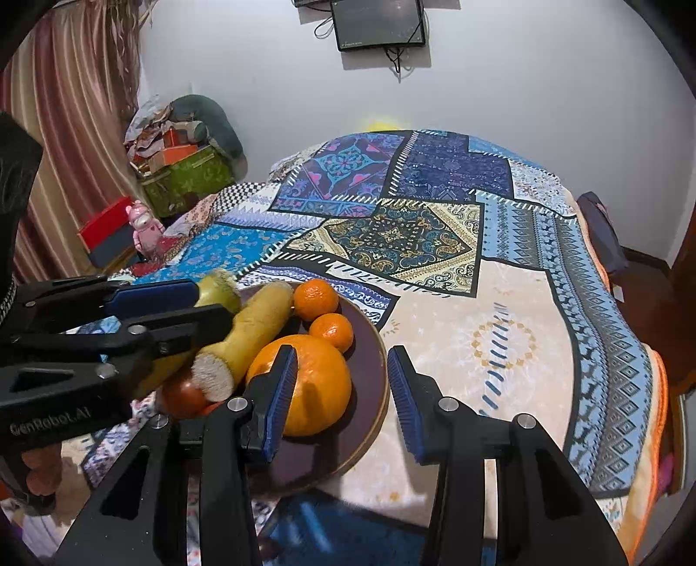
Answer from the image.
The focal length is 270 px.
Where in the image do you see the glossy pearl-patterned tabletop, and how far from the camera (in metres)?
Not found.
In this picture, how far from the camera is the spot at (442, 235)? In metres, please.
0.343
